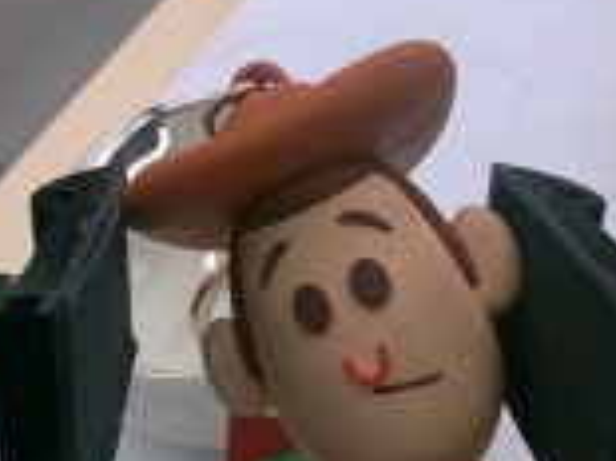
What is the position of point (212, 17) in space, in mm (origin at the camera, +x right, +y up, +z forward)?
(-67, 147, 592)

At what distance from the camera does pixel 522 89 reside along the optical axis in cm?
48.3

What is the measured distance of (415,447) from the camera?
80 millimetres

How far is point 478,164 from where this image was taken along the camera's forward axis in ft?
1.466

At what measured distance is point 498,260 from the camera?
0.095 meters

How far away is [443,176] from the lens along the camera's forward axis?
1.454 ft

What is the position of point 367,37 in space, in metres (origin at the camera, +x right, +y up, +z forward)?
(0.035, 0.117, 0.530)

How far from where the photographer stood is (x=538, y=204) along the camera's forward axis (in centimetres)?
9.6

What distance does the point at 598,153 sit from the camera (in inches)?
17.49

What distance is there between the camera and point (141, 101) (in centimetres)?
53.7

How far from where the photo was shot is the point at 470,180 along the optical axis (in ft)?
1.444

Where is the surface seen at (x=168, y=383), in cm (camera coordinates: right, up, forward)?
(-4.5, -4.9, 27.3)
